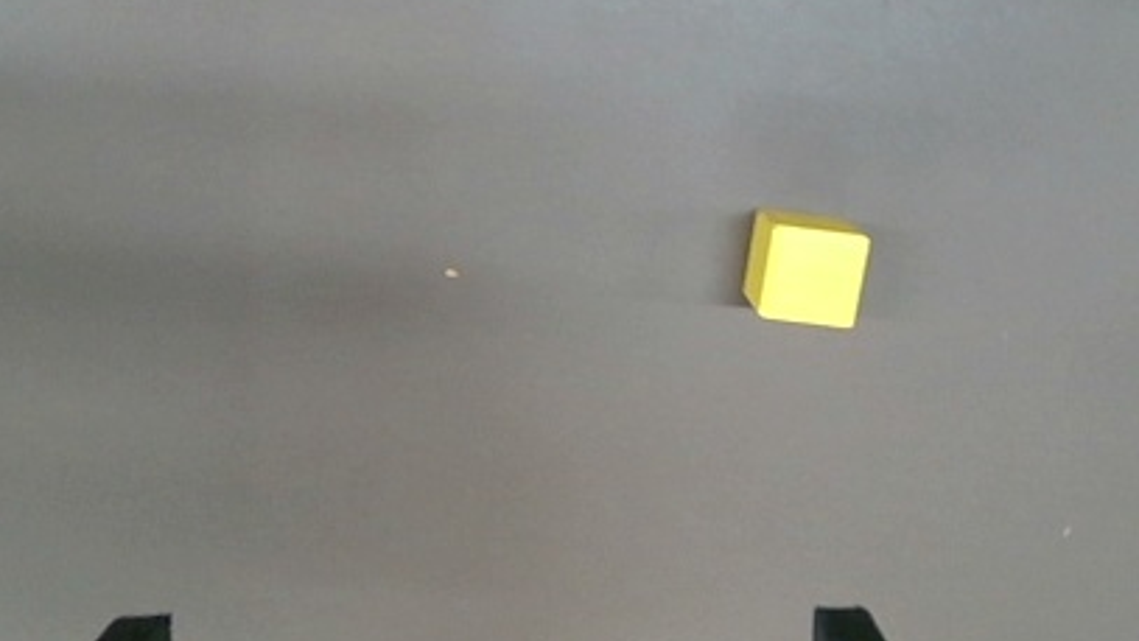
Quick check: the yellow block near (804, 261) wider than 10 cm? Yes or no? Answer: no
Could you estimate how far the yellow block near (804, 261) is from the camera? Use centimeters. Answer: approx. 54.7 cm
